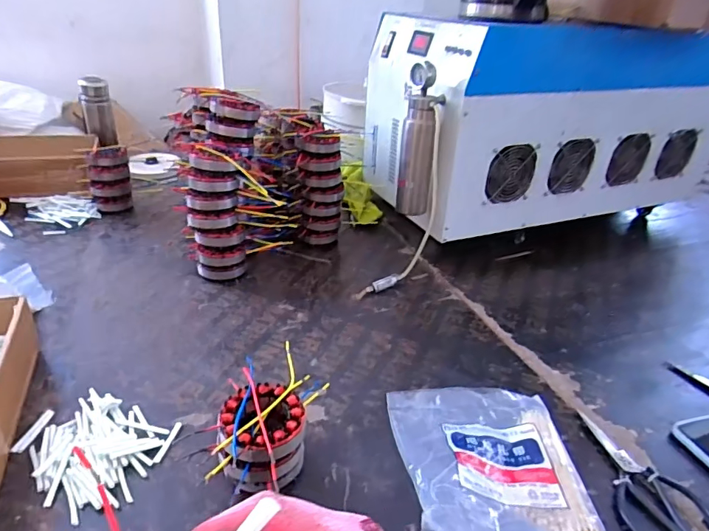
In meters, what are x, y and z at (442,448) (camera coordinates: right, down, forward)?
(0.097, 0.204, 0.526)

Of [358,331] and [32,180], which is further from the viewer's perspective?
[32,180]

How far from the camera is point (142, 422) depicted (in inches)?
22.34

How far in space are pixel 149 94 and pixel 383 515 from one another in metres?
1.913

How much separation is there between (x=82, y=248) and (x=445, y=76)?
2.470 feet

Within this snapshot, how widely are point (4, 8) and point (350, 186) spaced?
1.363 m

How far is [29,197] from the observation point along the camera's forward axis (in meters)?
1.095

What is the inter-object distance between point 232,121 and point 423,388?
0.563 metres

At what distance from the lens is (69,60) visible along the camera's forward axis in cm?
174.8

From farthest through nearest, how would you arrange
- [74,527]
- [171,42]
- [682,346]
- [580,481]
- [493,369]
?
[171,42]
[682,346]
[493,369]
[580,481]
[74,527]

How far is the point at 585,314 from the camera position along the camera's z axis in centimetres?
86.7

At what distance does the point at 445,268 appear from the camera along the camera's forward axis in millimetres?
956

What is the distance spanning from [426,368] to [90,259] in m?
0.653

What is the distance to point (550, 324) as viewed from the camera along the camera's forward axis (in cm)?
81.3

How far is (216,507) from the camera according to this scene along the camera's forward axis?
489mm

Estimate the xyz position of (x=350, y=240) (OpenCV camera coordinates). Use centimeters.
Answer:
(-0.9, -5.4, 109.9)

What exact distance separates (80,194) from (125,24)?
99.6cm

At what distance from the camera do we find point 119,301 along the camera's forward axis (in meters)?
0.795

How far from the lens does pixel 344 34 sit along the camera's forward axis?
63.18 inches

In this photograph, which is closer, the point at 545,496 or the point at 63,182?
the point at 545,496

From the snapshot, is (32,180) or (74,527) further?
(32,180)

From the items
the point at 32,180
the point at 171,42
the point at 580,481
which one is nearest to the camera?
the point at 580,481

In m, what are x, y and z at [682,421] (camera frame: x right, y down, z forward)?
(0.421, 0.202, 0.617)
